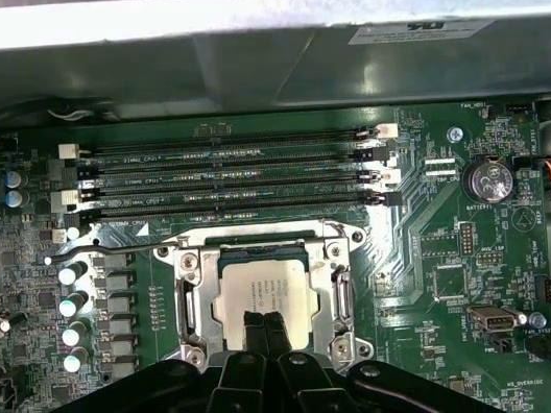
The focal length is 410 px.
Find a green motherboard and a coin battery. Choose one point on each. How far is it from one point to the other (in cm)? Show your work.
Green motherboard: pixel (427, 224), depth ≈ 20.2 cm
Coin battery: pixel (489, 180), depth ≈ 19.7 cm
Offset in the image plane ≈ 3.5 cm
Depth offset = 20.2 - 19.7 = 0.5 cm
Total distance = √(offset in the image plane² + depth offset²) = √(3.5² + 0.5²) = 3.5 cm
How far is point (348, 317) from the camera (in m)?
0.195
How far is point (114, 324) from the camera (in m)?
0.192
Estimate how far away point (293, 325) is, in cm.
19.2
